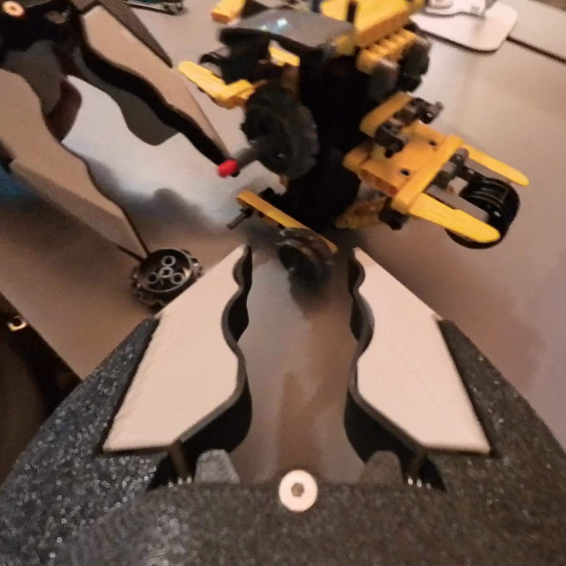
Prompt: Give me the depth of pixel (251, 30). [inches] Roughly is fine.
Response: 5 inches

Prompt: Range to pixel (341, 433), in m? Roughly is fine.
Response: 0.16 metres

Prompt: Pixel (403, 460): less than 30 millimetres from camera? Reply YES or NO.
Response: NO

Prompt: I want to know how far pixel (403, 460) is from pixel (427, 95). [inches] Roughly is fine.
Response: 15 inches

